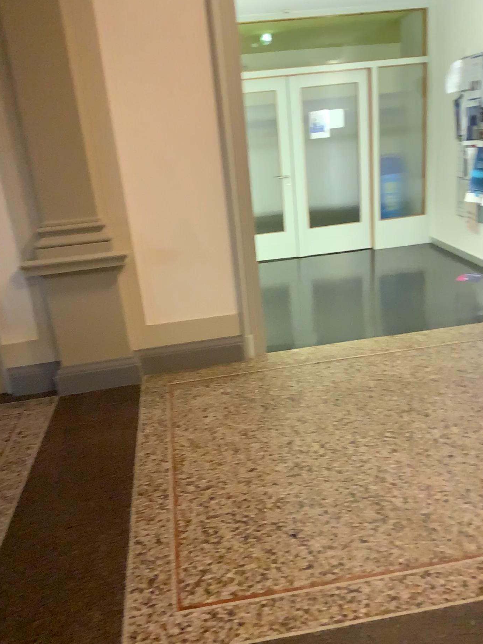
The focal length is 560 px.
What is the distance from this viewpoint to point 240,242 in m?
3.80

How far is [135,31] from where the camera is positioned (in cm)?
329

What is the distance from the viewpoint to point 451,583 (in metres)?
1.93

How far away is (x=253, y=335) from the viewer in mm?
4000

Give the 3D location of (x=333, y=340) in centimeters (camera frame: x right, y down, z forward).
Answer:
(70, 14, 425)

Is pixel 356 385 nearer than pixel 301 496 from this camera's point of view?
No

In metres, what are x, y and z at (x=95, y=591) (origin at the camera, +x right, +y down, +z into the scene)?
(-0.53, 0.97, 2.04)

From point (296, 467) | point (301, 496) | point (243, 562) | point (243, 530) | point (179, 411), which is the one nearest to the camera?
point (243, 562)

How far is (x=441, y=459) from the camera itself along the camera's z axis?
8.59ft

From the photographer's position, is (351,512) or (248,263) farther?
(248,263)

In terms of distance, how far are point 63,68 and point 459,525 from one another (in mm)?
3167

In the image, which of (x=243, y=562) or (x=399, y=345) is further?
(x=399, y=345)

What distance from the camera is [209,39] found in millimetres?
3352

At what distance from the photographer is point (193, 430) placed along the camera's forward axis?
3111 mm

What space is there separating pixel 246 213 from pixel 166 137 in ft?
2.35

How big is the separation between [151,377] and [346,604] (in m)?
2.25

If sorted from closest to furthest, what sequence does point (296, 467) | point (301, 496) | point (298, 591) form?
1. point (298, 591)
2. point (301, 496)
3. point (296, 467)

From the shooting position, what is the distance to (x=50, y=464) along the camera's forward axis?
2.91 meters

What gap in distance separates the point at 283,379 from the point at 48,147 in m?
2.04

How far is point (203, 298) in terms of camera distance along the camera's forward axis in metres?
3.88

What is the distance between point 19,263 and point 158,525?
6.73 feet

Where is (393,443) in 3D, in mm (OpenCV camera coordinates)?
(757, 603, 2784)

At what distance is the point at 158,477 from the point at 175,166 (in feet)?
6.40
